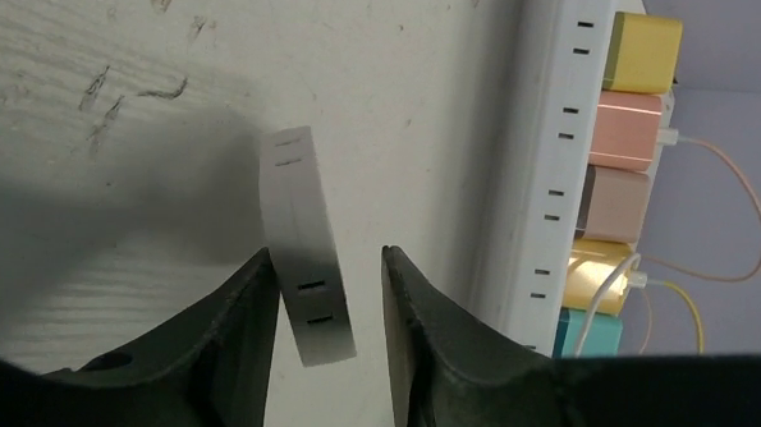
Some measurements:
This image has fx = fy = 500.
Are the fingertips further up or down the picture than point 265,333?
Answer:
up
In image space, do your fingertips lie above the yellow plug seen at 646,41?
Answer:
no
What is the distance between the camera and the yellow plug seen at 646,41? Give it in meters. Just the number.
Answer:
0.255
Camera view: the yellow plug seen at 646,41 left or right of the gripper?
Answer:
right
